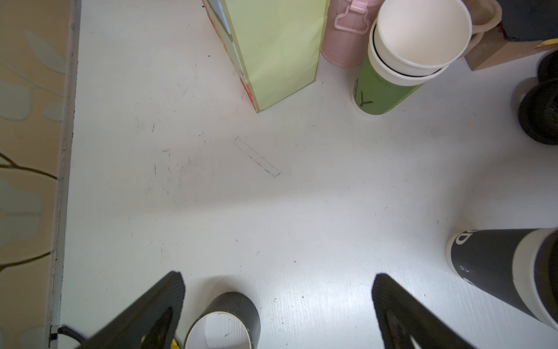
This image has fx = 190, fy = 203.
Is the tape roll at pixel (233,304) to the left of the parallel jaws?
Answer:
yes
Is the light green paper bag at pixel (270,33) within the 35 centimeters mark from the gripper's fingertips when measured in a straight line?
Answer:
yes
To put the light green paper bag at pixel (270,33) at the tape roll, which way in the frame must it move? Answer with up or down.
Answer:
down
